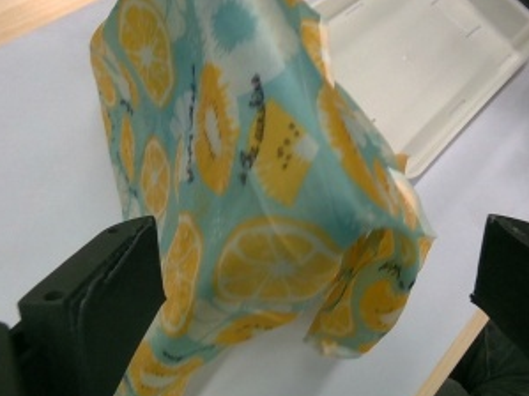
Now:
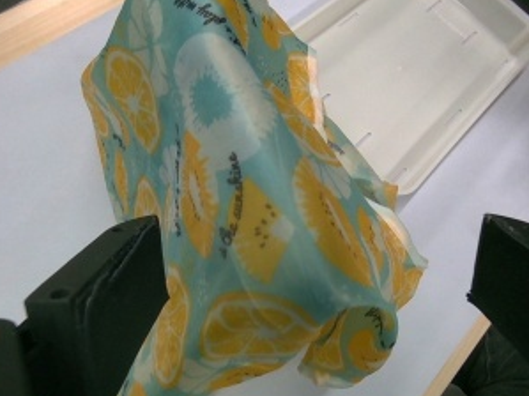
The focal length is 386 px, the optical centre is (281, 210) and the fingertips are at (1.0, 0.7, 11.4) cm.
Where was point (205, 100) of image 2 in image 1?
[228, 25]
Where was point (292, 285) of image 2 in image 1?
[316, 205]
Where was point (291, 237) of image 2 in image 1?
[314, 156]
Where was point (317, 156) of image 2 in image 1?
[335, 99]
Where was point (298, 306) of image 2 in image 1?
[320, 229]
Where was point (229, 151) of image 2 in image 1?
[252, 73]
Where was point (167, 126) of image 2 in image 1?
[181, 71]
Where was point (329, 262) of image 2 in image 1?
[354, 183]
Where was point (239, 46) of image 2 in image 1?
out of view
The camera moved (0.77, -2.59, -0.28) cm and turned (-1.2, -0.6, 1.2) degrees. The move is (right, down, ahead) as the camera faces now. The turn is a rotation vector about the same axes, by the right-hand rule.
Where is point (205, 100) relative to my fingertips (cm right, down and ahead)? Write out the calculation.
Match in image 1: (228, 25)
Lens distortion: small
Corrected for the turn = (228, 25) rotated by (1.2, 0.6, -1.2) degrees = (228, 16)
Shift in y = 16 - 100 = -84 px
Pixels from centre = 16 - 210 = -194 px
Depth = (focal length * move down - pixels from centre * move ahead) / shift = (386 * (-2.59) - (-194) * (-0.28)) / (-84) = (-999.74 - 54.32) / (-84) = -1054.06 / (-84) = 12.5 cm
Right of the camera = (x - centre x) * depth / focal length = (205 - 281) * 12.5 / 386 = -2.5 cm
Down from the camera = (y - centre y) * depth / focal length = (100 - 210) * 12.5 / 386 = -3.6 cm
From the fingertips = (right, down, depth) - fingertips = (-2.5, -3.6, 12.5) - (1.0, 0.7, 11.4) = (-3.5, -4.3, 1.1) cm
Between the fingers? no
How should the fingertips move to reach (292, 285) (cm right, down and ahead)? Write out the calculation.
Match in image 1: (316, 205)
Lens distortion: small
Corrected for the turn = (316, 205) rotated by (1.2, 0.6, -1.2) degrees = (320, 196)
Shift in y = 196 - 285 = -89 px
Pixels from centre = 196 - 210 = -14 px
Depth = (focal length * move down - pixels from centre * move ahead) / shift = (386 * (-2.59) - (-14) * (-0.28)) / (-89) = (-999.74 - 3.92) / (-89) = -1003.66 / (-89) = 11.3 cm
Right of the camera = (x - centre x) * depth / focal length = (292 - 281) * 11.3 / 386 = 0.3 cm
Down from the camera = (y - centre y) * depth / focal length = (285 - 210) * 11.3 / 386 = 2.2 cm
From the fingertips = (right, down, depth) - fingertips = (0.3, 2.2, 11.3) - (1.0, 0.7, 11.4) = (-0.7, 1.5, -0.1) cm
Between the fingers? maybe
